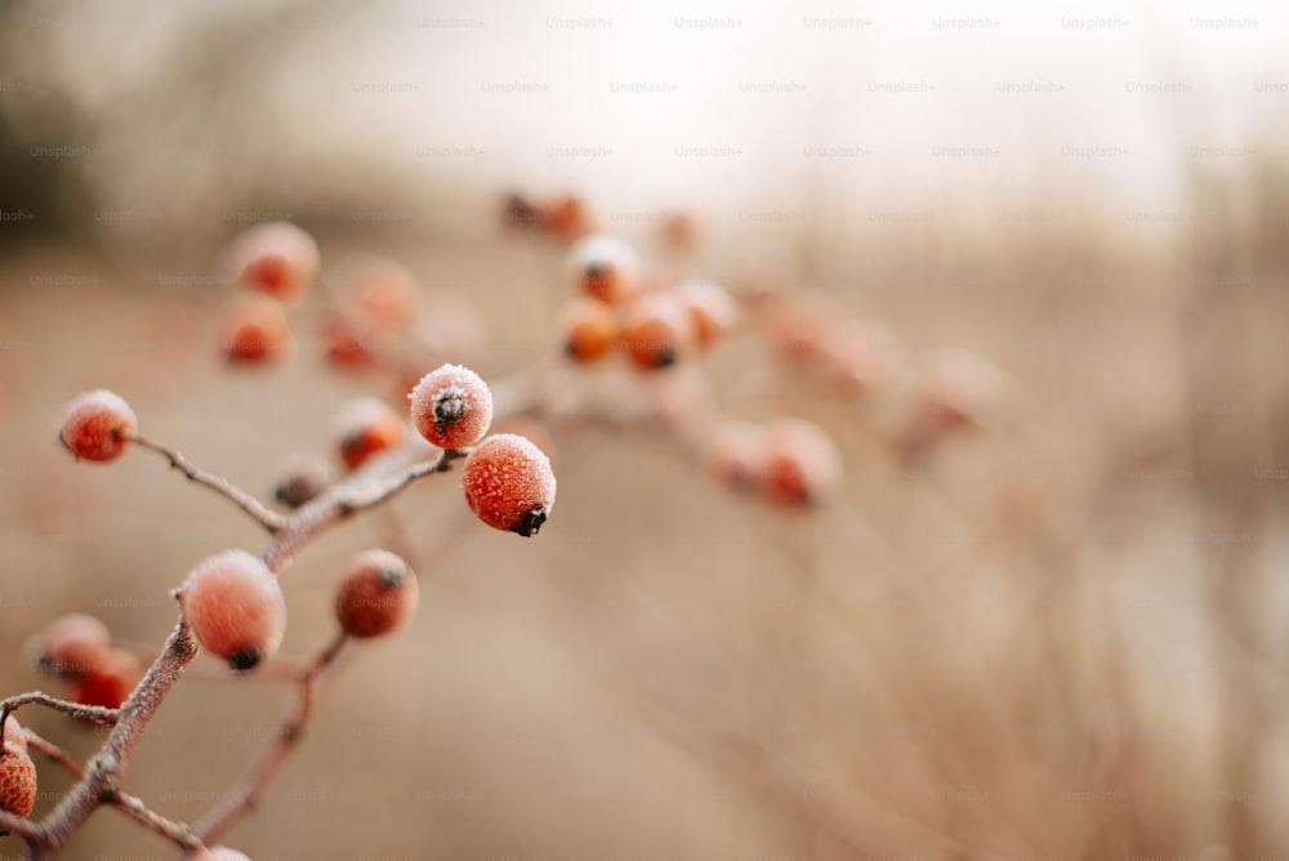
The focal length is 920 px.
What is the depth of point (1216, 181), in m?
0.21
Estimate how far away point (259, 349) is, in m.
0.20
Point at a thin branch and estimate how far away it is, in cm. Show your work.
Position in the image: (272, 749)
Opposite edges: (210, 842), (347, 636)
Size in pixels = sqrt((347 - 210)^2 + (842 - 636)^2) = 247 px
Actual size ≈ 3.8 cm
Depth = focal length * actual size / size in pixels = 920 * 3.8 / 247 = 14.2 cm
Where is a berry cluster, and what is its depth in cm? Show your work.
Position in the image: (638, 308)
Opposite edges: (574, 288), (727, 330)
Size in pixels = sqrt((727 - 574)^2 + (330 - 288)^2) = 159 px
Actual size ≈ 3.2 cm
Depth = focal length * actual size / size in pixels = 920 * 3.2 / 159 = 18.5 cm
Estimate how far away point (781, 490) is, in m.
0.23
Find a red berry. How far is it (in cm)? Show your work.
Position in the image: (235, 607)
Opposite edges: (212, 557), (259, 661)
Size in pixels = sqrt((259 - 212)^2 + (661 - 557)^2) = 114 px
Actual size ≈ 1.4 cm
Depth = focal length * actual size / size in pixels = 920 * 1.4 / 114 = 11.3 cm
